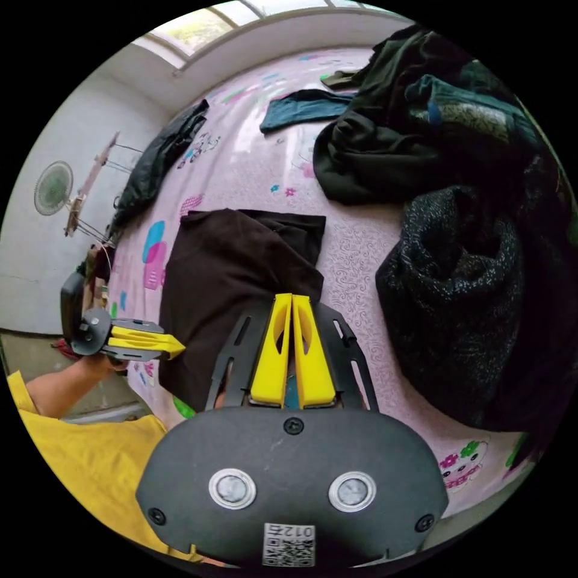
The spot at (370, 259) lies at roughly 22 centimetres from the camera.
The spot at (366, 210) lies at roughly 23 centimetres from the camera.
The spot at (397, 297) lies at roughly 16 centimetres from the camera.
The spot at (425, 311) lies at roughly 12 centimetres from the camera.
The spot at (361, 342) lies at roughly 21 centimetres from the camera.
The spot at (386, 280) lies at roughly 17 centimetres from the camera.
